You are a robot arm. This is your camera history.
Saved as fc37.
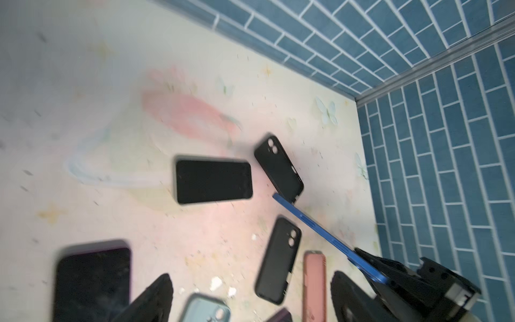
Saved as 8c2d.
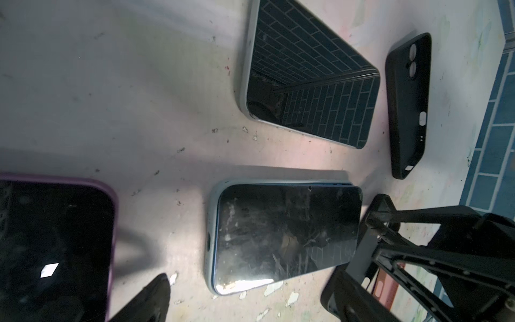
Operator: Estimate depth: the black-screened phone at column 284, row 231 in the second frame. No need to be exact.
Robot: 13 centimetres
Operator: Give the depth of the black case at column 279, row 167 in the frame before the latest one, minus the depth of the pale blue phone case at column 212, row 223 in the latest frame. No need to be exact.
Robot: 31 centimetres
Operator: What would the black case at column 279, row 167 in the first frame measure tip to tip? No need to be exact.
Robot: 16 centimetres
